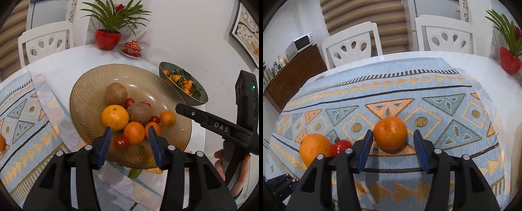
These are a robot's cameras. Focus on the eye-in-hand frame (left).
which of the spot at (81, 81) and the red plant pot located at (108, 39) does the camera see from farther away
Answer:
The red plant pot located at (108, 39).
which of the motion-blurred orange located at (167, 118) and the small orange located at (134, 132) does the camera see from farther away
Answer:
The motion-blurred orange.
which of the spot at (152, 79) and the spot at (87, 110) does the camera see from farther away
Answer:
The spot at (152, 79).
